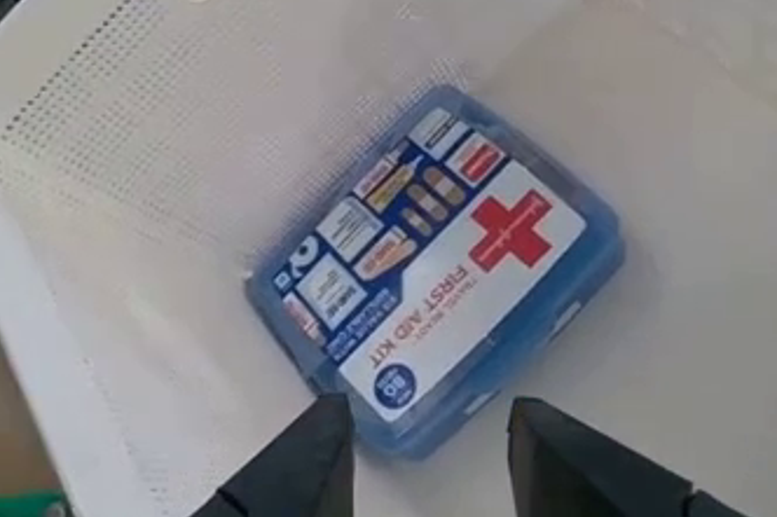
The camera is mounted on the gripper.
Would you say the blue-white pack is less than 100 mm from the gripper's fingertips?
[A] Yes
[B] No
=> [B] No
